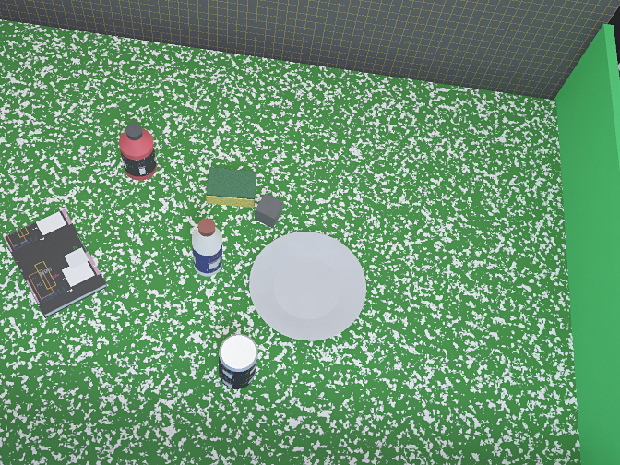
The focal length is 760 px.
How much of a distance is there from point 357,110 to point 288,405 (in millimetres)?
672

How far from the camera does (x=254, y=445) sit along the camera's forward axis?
133.4 cm

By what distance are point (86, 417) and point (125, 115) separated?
2.076 ft

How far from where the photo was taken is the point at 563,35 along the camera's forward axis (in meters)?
1.611

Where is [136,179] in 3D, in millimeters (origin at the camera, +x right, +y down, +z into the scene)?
(-351, -107, 1538)

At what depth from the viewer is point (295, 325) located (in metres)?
1.429

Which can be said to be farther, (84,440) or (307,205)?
(307,205)

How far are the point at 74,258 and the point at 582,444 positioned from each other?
1.000 meters

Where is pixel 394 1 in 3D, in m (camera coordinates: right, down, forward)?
(0.174, -0.477, 1.569)

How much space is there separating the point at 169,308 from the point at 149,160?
29.6 centimetres

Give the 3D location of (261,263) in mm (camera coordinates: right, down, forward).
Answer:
(-94, 60, 1470)

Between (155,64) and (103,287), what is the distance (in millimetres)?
533

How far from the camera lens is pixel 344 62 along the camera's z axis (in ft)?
5.754

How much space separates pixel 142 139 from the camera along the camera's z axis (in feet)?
4.763

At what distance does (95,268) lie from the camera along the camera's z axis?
143.0 cm

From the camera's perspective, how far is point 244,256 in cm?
149.1

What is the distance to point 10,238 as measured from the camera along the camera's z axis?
56.61 inches

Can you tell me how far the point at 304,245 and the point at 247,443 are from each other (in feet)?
1.293

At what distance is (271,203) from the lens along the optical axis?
1.502 meters
